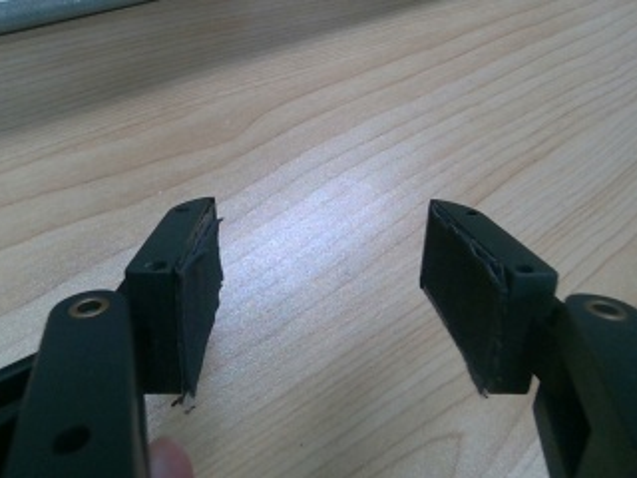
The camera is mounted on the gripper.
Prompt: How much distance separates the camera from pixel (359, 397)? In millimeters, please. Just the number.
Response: 127

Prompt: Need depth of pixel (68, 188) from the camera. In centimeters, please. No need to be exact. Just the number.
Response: 13

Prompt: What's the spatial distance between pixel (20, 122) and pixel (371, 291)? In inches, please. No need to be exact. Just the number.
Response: 5

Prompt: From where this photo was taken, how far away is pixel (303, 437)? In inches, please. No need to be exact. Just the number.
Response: 5

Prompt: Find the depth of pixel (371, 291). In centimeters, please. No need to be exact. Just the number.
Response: 14

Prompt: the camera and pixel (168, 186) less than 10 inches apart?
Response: yep

